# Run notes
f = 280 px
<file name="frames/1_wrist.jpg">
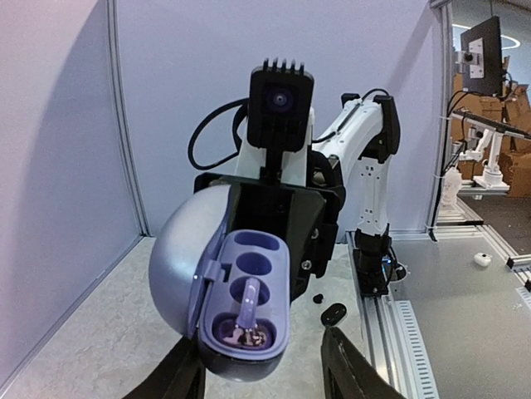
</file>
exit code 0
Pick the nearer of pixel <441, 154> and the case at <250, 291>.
the case at <250, 291>
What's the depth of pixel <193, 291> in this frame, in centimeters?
7.6 centimeters
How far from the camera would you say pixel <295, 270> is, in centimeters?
12.4 centimeters
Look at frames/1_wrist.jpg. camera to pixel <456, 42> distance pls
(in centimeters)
66.7 centimeters
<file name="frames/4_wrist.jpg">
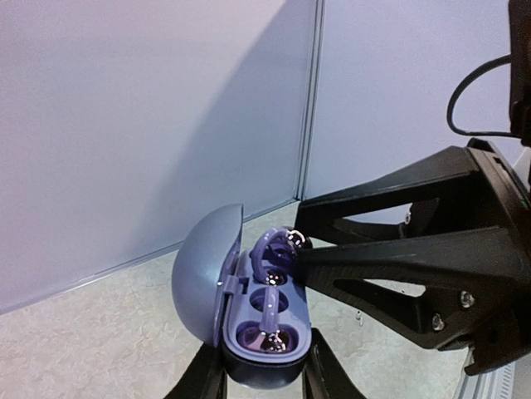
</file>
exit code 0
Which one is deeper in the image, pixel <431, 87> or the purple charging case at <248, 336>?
pixel <431, 87>
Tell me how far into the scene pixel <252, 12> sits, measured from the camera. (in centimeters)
66.8 centimeters
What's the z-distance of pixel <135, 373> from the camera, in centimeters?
36.7 centimeters
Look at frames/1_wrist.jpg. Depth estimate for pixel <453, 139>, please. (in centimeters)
71.7 centimeters
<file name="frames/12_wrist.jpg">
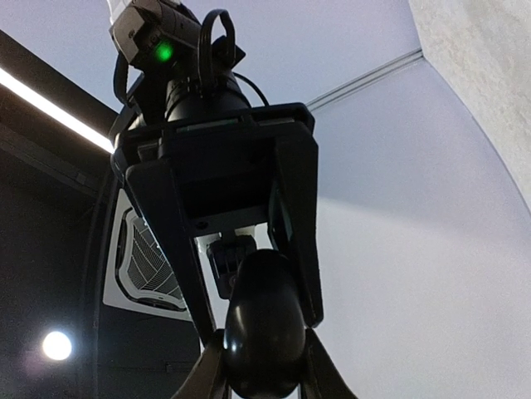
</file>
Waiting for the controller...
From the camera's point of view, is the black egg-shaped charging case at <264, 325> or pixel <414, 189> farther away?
pixel <414, 189>
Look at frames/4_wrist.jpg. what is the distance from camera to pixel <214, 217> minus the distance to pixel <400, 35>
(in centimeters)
-59.0 centimeters
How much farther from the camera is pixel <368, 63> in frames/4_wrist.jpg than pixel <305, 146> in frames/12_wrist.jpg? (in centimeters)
67.3 centimeters
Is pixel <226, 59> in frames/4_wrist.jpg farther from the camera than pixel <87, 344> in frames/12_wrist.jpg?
no
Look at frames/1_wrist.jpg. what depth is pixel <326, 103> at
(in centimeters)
75.9 centimeters
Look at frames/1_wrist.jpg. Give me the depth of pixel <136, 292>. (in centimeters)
67.1 centimeters
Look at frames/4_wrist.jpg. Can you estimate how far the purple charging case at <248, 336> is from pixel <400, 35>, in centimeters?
91.0 centimeters
